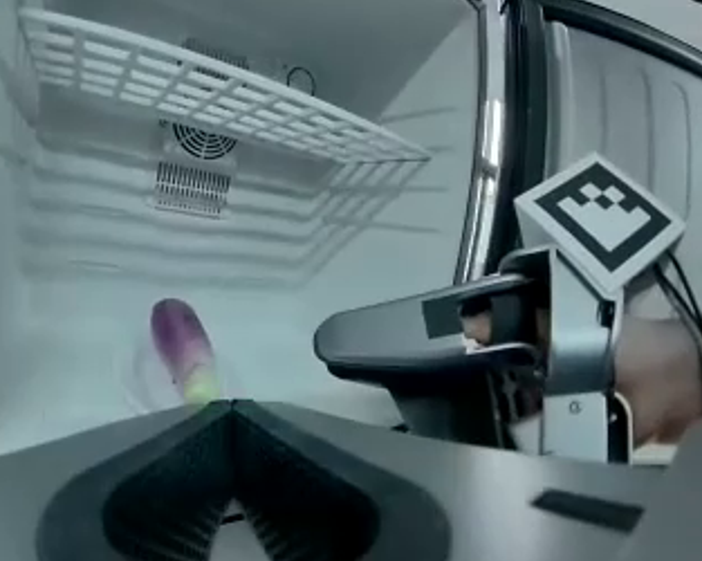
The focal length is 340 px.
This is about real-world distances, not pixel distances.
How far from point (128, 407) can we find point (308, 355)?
239 mm

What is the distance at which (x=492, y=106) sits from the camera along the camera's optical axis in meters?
0.303

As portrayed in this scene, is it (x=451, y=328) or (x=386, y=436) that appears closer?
(x=386, y=436)

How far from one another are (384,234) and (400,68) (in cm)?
19.0

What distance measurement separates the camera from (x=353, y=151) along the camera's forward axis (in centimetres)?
35.5

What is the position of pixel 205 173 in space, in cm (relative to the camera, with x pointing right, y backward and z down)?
(-15.7, -34.0, -12.0)

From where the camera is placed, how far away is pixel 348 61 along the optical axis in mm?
384

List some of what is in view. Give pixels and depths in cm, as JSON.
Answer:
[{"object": "eggplant", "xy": [182, 337], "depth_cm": 25.8}]

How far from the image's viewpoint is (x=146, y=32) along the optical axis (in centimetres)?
24.5

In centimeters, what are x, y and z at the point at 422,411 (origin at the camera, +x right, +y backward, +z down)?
(4.0, -18.8, 7.0)

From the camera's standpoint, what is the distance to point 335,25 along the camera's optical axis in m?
0.319

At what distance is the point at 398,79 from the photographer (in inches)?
14.21

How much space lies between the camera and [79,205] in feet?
0.821

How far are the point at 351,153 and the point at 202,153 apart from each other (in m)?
0.164

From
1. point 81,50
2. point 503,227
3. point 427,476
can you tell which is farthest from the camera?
point 503,227

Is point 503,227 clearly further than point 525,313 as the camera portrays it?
Yes

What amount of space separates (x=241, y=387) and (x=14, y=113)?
11.63 inches

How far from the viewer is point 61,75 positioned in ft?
0.522
